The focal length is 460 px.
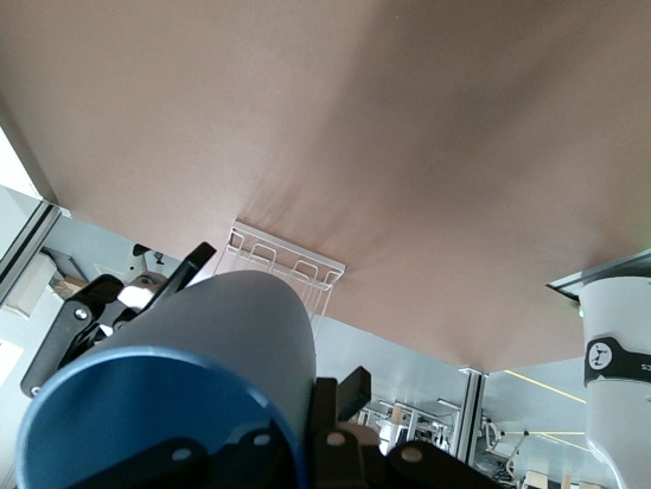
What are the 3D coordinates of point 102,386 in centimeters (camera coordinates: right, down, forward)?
(-7.5, 4.8, 15.7)

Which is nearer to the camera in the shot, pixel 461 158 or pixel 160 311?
pixel 160 311

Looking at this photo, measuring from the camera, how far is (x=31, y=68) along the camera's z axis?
63.5 centimetres

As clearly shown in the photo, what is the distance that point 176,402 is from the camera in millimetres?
183

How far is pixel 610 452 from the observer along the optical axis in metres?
0.542

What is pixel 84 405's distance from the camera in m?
0.149

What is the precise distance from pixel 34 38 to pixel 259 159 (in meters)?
0.310

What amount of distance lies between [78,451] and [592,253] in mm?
641

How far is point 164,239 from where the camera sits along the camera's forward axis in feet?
3.556

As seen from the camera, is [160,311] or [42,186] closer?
[160,311]

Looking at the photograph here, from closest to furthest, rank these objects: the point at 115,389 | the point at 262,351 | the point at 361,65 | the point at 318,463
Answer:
the point at 318,463, the point at 262,351, the point at 115,389, the point at 361,65

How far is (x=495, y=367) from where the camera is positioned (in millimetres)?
1185

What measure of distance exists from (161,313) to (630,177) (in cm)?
50.3

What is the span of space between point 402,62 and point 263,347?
0.373 metres

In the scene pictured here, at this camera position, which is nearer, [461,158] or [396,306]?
[461,158]

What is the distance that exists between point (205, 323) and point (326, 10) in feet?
1.194

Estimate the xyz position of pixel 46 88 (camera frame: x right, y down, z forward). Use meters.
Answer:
(-0.402, -0.225, 0.669)

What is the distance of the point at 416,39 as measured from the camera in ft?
1.330

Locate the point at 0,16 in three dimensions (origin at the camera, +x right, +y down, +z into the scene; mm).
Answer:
(-390, -274, 559)

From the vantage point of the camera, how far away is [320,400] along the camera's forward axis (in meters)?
0.141

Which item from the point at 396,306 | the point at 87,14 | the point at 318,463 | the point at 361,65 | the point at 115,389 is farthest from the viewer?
the point at 396,306

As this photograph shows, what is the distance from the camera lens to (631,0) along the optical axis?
1.046ft

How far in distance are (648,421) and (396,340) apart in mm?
716
